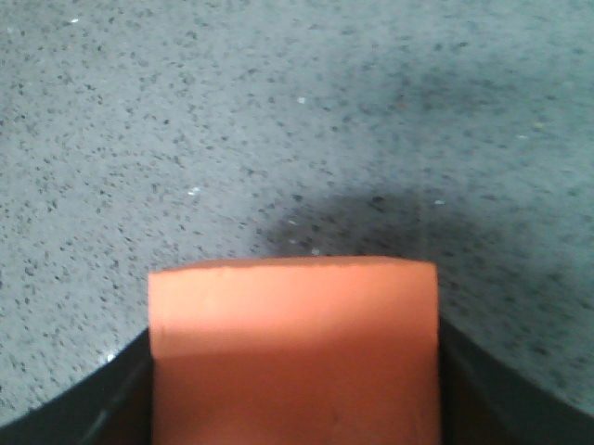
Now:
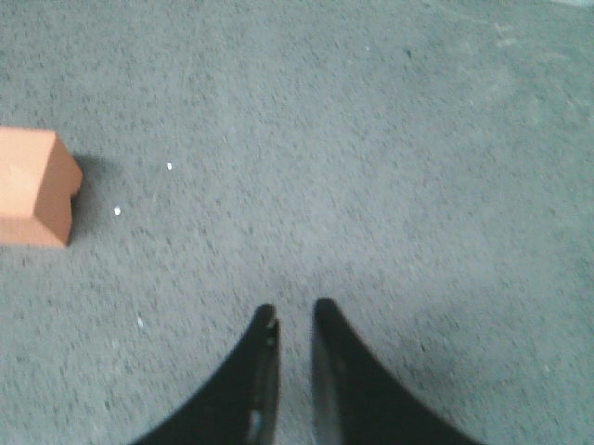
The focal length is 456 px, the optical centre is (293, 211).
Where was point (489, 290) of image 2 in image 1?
out of view
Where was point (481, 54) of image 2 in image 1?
out of view
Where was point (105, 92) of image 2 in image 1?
[278, 55]
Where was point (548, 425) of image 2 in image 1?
out of view
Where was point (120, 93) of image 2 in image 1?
[307, 52]
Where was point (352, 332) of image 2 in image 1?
on the gripper
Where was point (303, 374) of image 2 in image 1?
out of view
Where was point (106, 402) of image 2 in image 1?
out of view
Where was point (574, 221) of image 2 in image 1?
out of view
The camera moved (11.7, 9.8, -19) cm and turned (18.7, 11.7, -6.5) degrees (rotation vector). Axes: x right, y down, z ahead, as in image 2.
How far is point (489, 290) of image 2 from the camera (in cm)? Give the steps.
Same point in image 1: out of view, so can't triangulate
Depth ≈ 36.2 cm
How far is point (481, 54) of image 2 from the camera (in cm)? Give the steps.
Same point in image 1: out of view, so can't triangulate
Depth ≈ 47.2 cm
